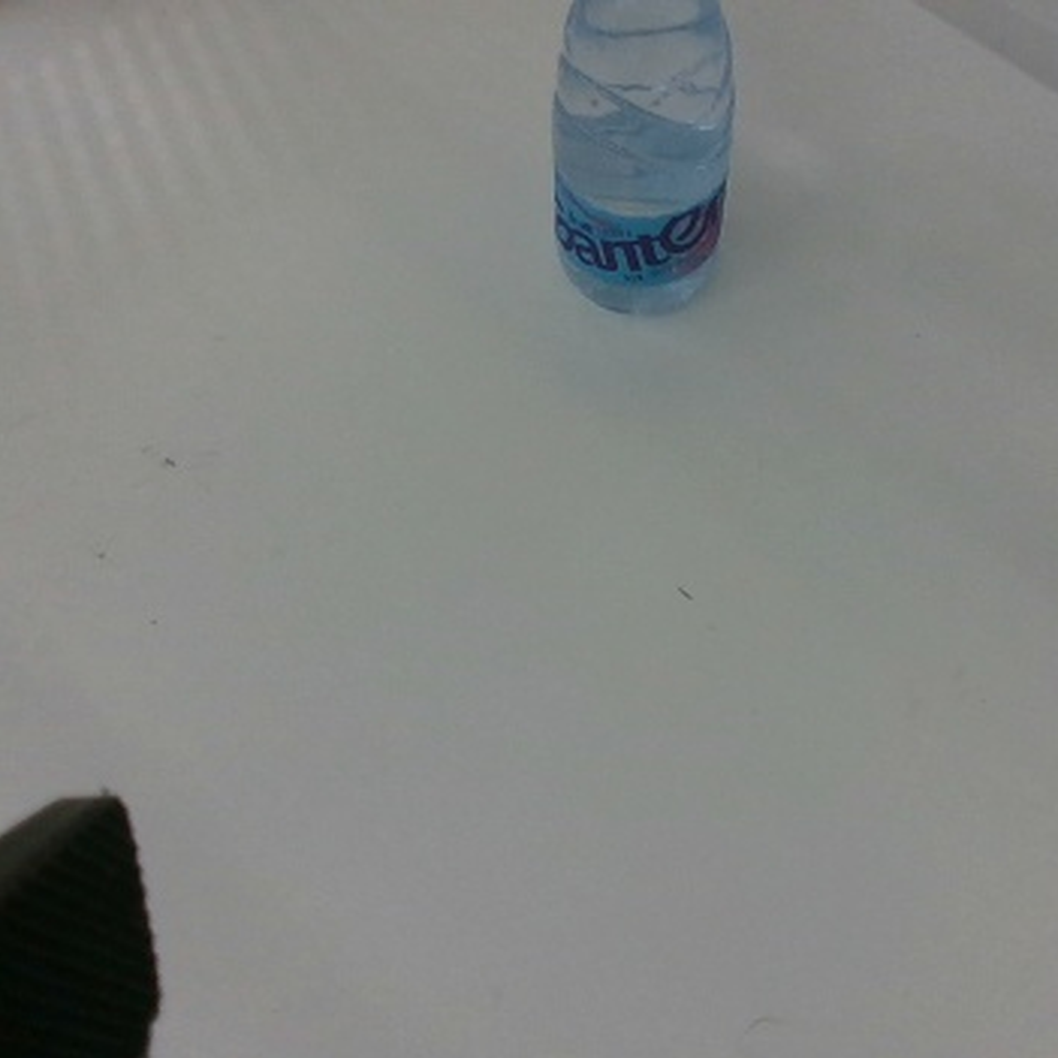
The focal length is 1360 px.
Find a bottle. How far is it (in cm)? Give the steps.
Pixel: (640, 119)
Opposite edges: (556, 156), (727, 156)
Apparent size = 727 − 556 = 171 px
Real size ≈ 6.2 cm
Depth = focal length × real size / apparent size = 1360 × 6.2 / 171 = 49.3 cm
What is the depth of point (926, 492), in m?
0.525
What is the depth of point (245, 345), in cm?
54.0
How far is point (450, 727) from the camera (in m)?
0.470
